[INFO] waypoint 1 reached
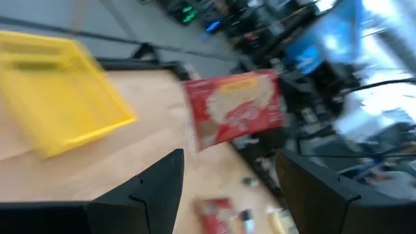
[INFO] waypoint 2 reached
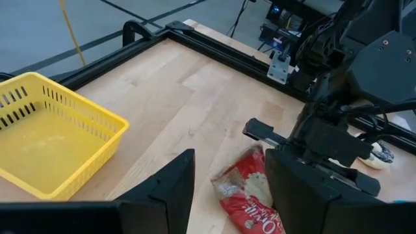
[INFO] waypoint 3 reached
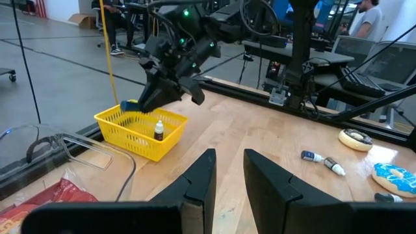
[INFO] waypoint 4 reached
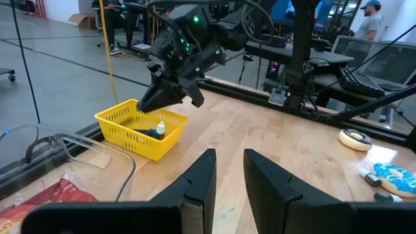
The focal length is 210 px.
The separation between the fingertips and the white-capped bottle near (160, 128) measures 34 cm.
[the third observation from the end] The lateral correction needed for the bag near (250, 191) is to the right.
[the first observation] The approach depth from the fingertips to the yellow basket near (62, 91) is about 20 cm.
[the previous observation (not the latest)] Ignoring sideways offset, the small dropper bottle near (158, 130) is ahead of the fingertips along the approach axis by 27 cm.
